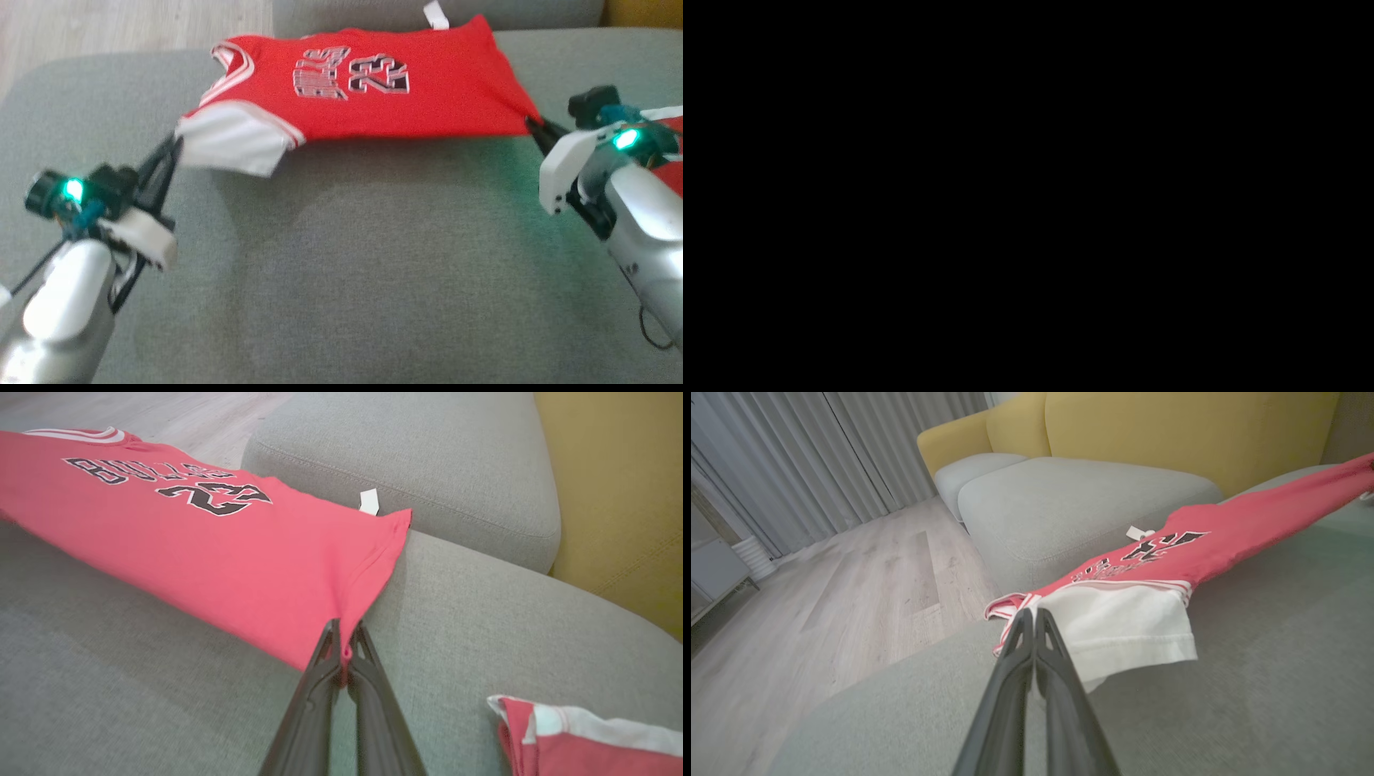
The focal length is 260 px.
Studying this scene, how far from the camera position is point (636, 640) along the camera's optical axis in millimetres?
274

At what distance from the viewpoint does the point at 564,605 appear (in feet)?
0.913

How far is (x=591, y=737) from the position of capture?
140mm

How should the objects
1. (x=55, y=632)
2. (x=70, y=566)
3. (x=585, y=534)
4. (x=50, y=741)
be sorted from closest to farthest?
1. (x=50, y=741)
2. (x=55, y=632)
3. (x=70, y=566)
4. (x=585, y=534)

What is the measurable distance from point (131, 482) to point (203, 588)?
159 mm

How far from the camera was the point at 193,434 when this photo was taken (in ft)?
3.481

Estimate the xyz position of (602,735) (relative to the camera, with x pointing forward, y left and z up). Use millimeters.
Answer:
(142, -148, -73)

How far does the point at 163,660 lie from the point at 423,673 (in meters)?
0.181

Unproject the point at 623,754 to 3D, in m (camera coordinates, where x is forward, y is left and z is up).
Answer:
(0.142, -0.163, -0.087)

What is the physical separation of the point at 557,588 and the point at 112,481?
46.1cm

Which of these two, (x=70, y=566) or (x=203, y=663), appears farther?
(x=70, y=566)

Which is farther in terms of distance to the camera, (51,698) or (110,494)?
(110,494)

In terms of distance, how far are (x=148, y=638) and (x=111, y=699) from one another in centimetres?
4.3

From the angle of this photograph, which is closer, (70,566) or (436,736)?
(436,736)

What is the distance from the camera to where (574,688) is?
212 millimetres

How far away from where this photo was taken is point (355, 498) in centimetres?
42.6

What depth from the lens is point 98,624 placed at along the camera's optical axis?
0.180 metres

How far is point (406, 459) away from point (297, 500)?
0.839ft

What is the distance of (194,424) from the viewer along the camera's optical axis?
1.108m

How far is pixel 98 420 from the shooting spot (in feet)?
3.437

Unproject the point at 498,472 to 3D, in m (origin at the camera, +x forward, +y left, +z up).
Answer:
(0.447, -0.272, 0.231)

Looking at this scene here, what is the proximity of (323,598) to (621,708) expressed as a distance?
0.877ft

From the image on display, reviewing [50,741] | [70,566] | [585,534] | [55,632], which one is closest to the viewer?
[50,741]
